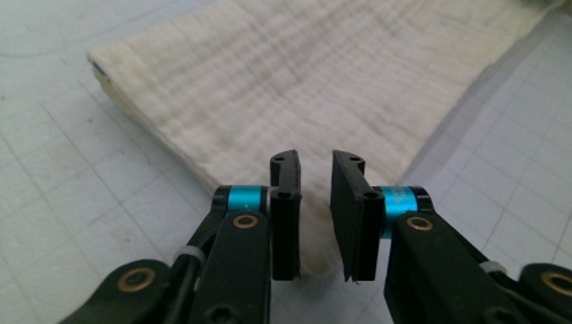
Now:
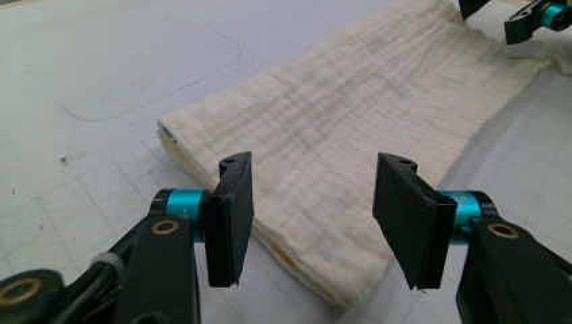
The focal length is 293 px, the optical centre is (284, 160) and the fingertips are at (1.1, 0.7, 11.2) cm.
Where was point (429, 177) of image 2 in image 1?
[419, 130]
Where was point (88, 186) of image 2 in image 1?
[9, 137]
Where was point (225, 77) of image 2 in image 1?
[183, 6]
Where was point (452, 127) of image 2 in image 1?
[448, 72]
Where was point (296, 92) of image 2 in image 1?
[266, 24]
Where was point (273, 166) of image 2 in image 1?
[234, 114]
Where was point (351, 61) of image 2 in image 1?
out of view
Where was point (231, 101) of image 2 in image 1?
[183, 33]
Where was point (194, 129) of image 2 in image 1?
[134, 65]
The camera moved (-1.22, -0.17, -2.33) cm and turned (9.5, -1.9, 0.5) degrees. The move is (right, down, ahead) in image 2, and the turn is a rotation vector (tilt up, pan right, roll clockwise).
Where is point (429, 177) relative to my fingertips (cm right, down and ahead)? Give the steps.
Same point in image 1: (419, 130)
Lens distortion: small
Corrected for the turn = (419, 130) rotated by (-9.5, 1.9, -0.5) degrees = (430, 177)
Parallax in x = 430 − 429 = 1 px, too small to triangulate
Estimated depth ≈ 17.0 cm
Right of the camera = (x − centre x) × depth ÷ focal length = (429 − 284) × 17.0 ÷ 293 = 8.4 cm
Down from the camera = (y − centre y) × depth ÷ focal length = (177 − 160) × 17.0 ÷ 293 = 1.0 cm
Offset = (right, down, depth) − fingertips = (8.4, 1.0, 17.0) − (1.1, 0.7, 11.2) = (7.3, 0.3, 5.8) cm
Would closing now pinch that exact spot? no
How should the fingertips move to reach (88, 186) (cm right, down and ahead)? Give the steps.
Same point in image 1: (9, 137)
Lens distortion: small
Corrected for the turn = (9, 137) rotated by (-9.5, 1.9, -0.5) degrees = (26, 188)
Parallax in x = 26 − 88 = -62 px
Pixels from centre = 26 − 284 = -258 px
Depth = (focal length × move right − pixels from centre × move ahead) ÷ parallax = (293 × (-1.22) − (-258) × (-2.33)) ÷ (-62) = (-357.46 − 601.14) ÷ (-62) = -958.6 ÷ (-62) = 15.5 cm
Right of the camera = (x − centre x) × depth ÷ focal length = (88 − 284) × 15.5 ÷ 293 = -10.4 cm
Down from the camera = (y − centre y) × depth ÷ focal length = (186 − 160) × 15.5 ÷ 293 = 1.4 cm
Offset = (right, down, depth) − fingertips = (-10.4, 1.4, 15.5) − (1.1, 0.7, 11.2) = (-11.5, 0.7, 4.3) cm
Would closing now pinch that exact spot? no
